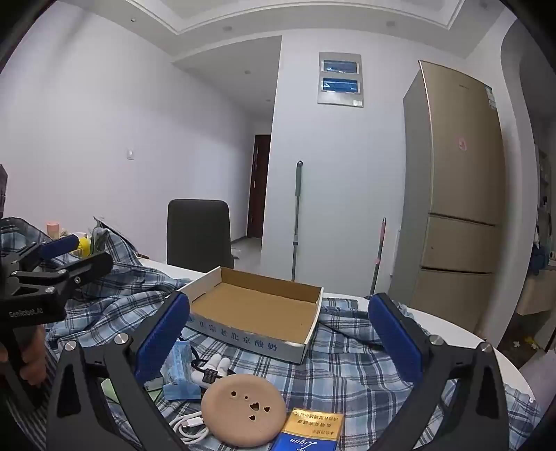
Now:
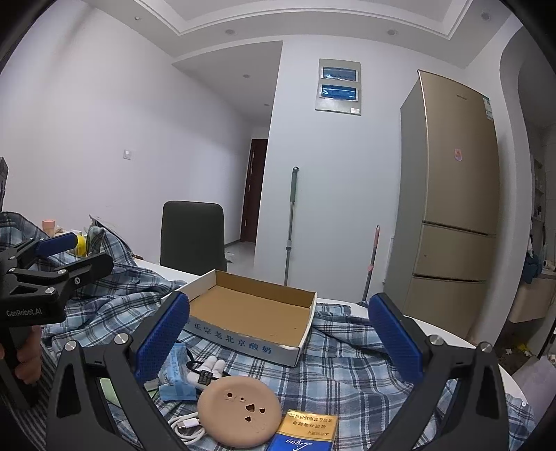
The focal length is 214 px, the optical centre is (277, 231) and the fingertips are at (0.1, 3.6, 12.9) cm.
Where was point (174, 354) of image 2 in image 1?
[178, 353]
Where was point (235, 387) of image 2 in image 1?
[239, 386]
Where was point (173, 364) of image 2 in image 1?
[177, 362]
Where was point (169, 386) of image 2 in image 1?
[173, 386]
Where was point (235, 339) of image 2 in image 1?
[240, 336]
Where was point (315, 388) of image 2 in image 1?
[321, 385]
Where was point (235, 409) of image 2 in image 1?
[239, 407]
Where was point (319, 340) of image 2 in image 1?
[326, 336]
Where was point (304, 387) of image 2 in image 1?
[310, 384]
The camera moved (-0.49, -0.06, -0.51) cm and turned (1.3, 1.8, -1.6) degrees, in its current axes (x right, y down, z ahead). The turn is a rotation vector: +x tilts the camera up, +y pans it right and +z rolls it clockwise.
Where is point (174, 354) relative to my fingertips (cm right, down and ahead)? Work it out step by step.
Match in image 1: (178, 353)
Lens distortion: too large to triangulate
Depth ≈ 19.4 cm
Right of the camera ≈ -11.8 cm
Down from the camera ≈ 14.1 cm
Offset = (right, down, depth) − fingertips = (-11.8, 14.1, 19.4) − (0.1, 3.6, 12.9) = (-11.9, 10.5, 6.5) cm
Between the fingers? no
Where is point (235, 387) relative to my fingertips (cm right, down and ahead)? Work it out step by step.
Match in image 1: (239, 386)
Lens distortion: too large to triangulate
Depth ≈ 16.5 cm
Right of the camera ≈ -4.1 cm
Down from the camera ≈ 15.3 cm
Offset = (right, down, depth) − fingertips = (-4.1, 15.3, 16.5) − (0.1, 3.6, 12.9) = (-4.2, 11.7, 3.6) cm
Between the fingers? no
